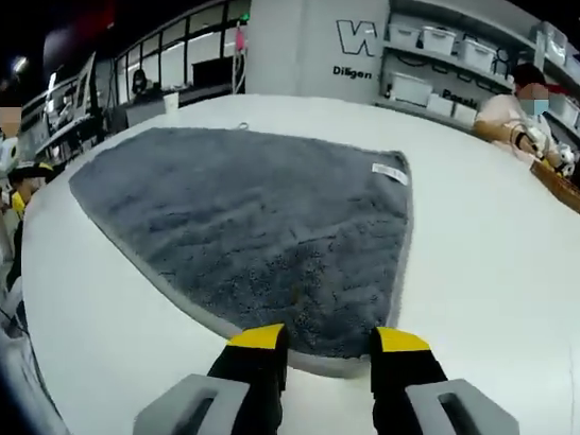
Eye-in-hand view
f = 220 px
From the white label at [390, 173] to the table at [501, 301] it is 21 centimetres.
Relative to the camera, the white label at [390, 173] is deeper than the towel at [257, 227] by 8 centimetres.
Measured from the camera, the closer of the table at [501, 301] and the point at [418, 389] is the point at [418, 389].
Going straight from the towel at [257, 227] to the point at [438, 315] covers 16 centimetres.
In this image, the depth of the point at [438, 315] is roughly 12 centimetres.
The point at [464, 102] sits 168 centimetres from the camera.
